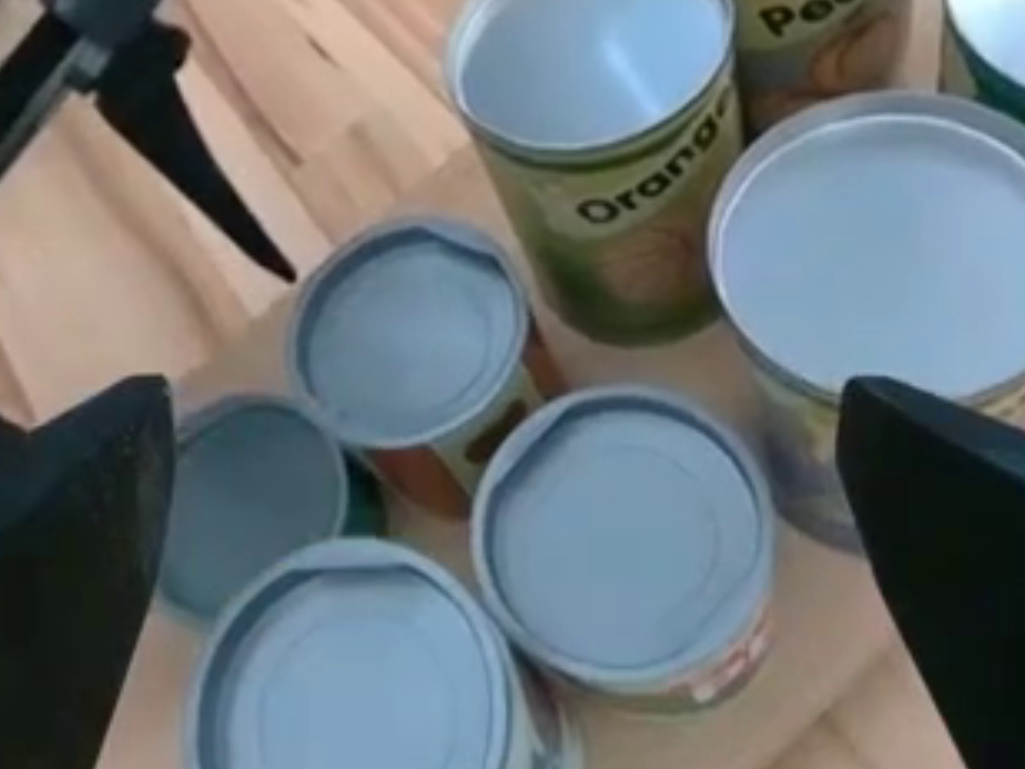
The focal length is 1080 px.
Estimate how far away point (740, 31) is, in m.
0.28
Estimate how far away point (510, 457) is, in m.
0.25
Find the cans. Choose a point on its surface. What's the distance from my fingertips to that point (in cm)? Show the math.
Where the fingertips would meet: pixel (522, 413), depth ≈ 10.9 cm
Cans: pixel (630, 524), depth ≈ 23.8 cm
Ahead = object depth − fingertip depth = 23.8 − 10.9 = 12.9 cm
Right of the fingertips ≈ 3.6 cm
Down from the fingertips ≈ 4.6 cm
Straight-line distance = √(ahead² + right² + down²) = √(12.9² + 3.6² + 4.6²) = 14.2 cm
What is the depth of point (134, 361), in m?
0.43
